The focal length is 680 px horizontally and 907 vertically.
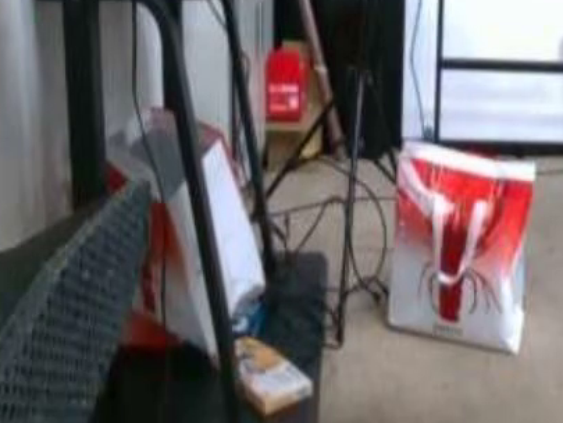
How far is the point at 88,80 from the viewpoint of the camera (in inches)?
40.04

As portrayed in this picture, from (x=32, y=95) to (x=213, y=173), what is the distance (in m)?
0.29

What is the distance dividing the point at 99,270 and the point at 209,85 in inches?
71.97

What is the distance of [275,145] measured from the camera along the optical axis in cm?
261.1

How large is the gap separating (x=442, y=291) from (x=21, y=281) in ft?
4.58

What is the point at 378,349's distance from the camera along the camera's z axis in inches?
57.22

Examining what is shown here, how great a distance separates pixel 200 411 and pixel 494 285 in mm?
646

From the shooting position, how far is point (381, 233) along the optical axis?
2.02 metres

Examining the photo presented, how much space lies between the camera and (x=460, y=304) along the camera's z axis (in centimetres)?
142.8

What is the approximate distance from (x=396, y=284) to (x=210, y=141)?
0.55 metres

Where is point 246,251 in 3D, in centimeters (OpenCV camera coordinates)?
(-5.7, 5.2, 122.6)

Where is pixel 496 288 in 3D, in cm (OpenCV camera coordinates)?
(45.7, 12.3, 139.1)

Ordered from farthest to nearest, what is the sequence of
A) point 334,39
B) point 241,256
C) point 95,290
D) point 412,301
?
1. point 334,39
2. point 412,301
3. point 241,256
4. point 95,290

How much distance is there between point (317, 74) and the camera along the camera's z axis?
2.79 metres

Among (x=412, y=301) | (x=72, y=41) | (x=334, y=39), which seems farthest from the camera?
(x=334, y=39)

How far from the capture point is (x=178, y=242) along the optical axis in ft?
3.58

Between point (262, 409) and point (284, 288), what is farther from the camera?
point (284, 288)

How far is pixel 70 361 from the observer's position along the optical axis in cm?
10.0

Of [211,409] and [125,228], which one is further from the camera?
[211,409]

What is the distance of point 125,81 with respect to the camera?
55.80 inches

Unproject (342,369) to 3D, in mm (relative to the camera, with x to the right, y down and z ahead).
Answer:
(129, 241, 1389)

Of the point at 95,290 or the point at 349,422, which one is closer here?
the point at 95,290

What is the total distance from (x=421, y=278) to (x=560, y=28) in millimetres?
1779
